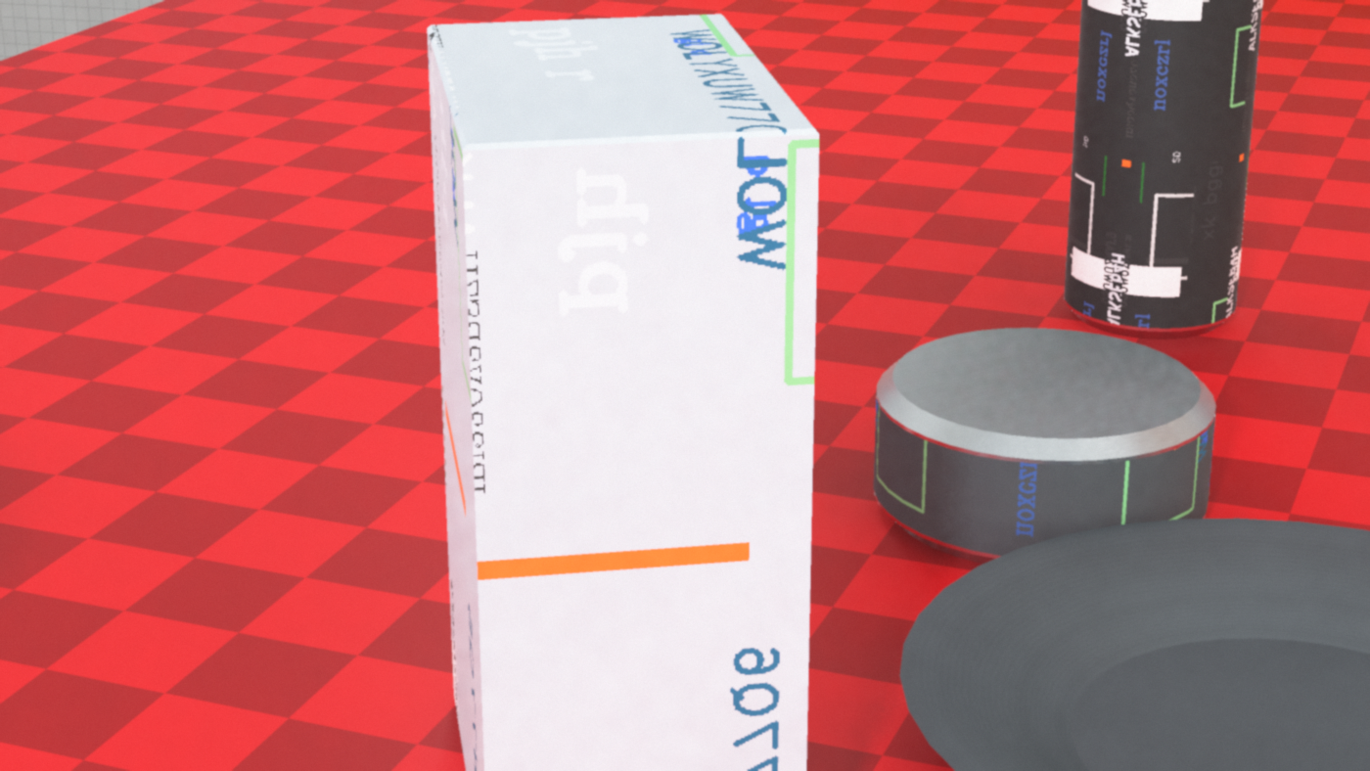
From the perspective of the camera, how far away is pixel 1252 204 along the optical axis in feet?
2.85

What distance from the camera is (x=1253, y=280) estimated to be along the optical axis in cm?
78.9

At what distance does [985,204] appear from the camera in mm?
868

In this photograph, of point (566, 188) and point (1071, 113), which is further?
point (1071, 113)

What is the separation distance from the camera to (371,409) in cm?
68.5

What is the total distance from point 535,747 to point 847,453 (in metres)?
0.24

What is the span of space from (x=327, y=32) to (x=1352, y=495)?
2.058ft

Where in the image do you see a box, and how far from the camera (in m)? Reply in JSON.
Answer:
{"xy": [624, 393], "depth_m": 0.412}

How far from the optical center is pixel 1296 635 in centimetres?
54.5

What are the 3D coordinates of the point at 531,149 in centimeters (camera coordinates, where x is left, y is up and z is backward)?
(2.5, 3.9, -39.4)

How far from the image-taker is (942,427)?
1.916 ft

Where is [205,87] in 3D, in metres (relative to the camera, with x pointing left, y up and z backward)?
(0.204, 0.127, -1.025)

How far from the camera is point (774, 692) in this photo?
0.44 metres

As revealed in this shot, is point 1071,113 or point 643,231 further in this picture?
point 1071,113

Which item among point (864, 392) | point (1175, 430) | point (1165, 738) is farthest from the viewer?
point (864, 392)

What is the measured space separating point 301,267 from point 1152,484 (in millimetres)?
333

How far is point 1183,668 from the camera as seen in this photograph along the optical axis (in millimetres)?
531

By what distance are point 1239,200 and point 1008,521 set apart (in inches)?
7.71
